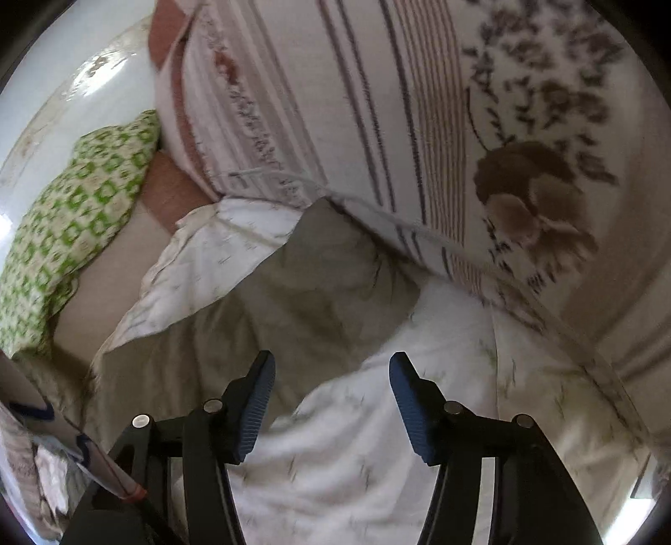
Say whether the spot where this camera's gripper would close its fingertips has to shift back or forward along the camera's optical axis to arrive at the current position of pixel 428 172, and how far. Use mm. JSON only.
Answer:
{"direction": "back", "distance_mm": 20}

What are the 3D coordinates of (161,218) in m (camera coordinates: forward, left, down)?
(0.396, 0.320, -0.134)

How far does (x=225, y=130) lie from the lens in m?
0.256

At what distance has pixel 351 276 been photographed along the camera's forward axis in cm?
19.1

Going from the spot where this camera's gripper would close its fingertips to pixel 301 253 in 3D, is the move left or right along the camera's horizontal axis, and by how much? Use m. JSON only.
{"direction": "left", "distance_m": 0.027}

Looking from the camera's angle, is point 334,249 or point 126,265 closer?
point 334,249

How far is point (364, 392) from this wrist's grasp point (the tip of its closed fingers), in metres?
0.068

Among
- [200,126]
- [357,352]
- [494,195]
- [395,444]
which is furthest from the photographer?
[200,126]

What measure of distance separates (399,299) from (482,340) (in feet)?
0.226

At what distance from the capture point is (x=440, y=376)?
16.2cm

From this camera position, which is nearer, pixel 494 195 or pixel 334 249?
pixel 494 195

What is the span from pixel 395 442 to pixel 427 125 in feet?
0.611

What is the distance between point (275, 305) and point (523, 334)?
7.95 inches

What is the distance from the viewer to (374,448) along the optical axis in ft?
0.505

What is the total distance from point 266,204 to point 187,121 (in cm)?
24.1

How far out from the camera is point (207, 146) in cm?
32.6

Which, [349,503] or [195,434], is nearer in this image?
[195,434]

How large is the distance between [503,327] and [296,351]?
6.18 inches

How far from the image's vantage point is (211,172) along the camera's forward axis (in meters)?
0.384

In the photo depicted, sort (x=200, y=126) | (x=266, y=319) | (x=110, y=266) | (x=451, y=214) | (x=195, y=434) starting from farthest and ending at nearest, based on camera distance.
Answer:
(x=110, y=266) > (x=200, y=126) > (x=266, y=319) > (x=451, y=214) > (x=195, y=434)

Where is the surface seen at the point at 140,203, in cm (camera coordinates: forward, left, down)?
(36.5, 35.5, -16.0)

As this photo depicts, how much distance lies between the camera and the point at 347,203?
0.189 m

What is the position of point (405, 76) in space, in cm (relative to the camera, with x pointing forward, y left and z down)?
(7.7, -3.1, -8.8)

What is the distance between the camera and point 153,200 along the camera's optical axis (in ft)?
1.243

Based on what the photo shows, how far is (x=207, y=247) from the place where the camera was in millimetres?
361

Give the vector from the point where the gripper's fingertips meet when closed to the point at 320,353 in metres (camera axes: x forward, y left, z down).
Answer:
(0.063, 0.010, 0.012)

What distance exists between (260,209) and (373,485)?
335 mm
